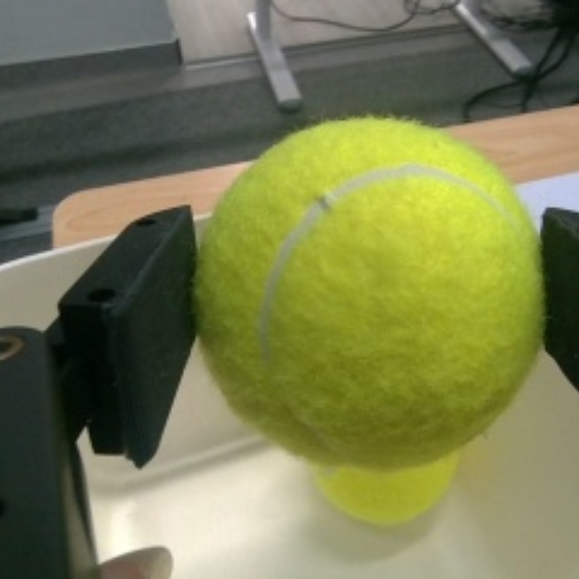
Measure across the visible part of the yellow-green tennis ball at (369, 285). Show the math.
True size ≈ 5.3 cm
Endpoints: (369, 119), (369, 466)
Size in pixels = 466 - 119 = 347 px
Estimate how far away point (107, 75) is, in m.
1.58
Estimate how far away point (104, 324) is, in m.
0.07
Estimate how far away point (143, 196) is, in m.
0.40
